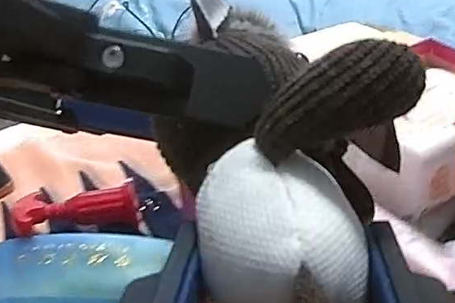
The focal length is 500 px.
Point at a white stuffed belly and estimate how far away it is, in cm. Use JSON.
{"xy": [269, 221], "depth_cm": 9.6}
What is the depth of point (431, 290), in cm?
9.0
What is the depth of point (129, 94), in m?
0.109
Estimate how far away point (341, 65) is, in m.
0.106
